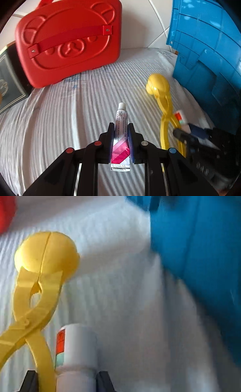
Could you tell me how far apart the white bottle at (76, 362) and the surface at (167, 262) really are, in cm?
13.2

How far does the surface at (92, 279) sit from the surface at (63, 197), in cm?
25.8

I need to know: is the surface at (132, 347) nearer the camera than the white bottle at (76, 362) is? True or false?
False.

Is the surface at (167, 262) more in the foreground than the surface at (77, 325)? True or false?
False.

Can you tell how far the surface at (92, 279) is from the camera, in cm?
17.6

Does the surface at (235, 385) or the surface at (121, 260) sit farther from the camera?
surface at (121, 260)

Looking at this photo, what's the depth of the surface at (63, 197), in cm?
34.8

